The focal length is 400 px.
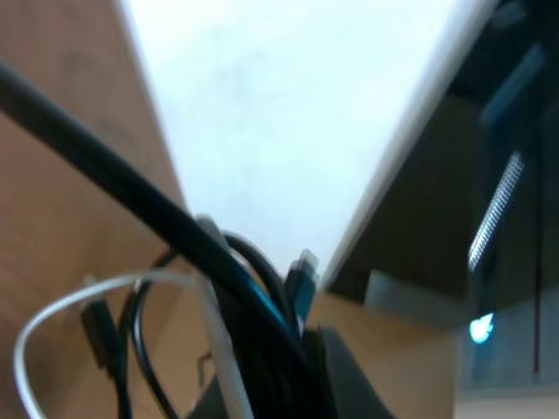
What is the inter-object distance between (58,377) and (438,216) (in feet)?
3.521

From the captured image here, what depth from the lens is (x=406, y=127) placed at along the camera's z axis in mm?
514

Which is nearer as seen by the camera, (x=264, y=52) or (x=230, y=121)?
(x=264, y=52)

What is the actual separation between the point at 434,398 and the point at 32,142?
1.036 meters

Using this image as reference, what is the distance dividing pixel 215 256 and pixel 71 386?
702 millimetres

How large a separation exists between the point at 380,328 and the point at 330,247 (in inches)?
13.15

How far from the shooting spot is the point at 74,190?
49.4 centimetres

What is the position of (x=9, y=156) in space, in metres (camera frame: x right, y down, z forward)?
(-0.251, -0.050, 0.378)

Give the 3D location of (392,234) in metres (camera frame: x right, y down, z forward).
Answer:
(0.341, 0.074, 1.199)

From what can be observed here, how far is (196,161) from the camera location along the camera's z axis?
73.7cm

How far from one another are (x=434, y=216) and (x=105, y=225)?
0.988 metres

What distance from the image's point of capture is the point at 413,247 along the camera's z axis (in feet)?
3.902

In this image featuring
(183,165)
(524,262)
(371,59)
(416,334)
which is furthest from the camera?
(524,262)

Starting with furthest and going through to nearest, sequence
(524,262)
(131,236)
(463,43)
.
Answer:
1. (524,262)
2. (131,236)
3. (463,43)

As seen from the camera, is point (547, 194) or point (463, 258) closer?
point (463, 258)

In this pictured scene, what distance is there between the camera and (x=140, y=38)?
507 mm

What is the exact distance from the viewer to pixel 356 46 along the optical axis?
0.424m

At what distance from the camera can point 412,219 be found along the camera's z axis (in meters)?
1.231

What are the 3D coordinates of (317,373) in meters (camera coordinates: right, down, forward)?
(0.008, 0.032, 0.079)

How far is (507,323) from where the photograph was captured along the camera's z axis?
3025 millimetres

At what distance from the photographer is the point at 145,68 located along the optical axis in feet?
1.819

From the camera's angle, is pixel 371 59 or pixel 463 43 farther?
pixel 371 59

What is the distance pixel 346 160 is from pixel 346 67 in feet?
0.582
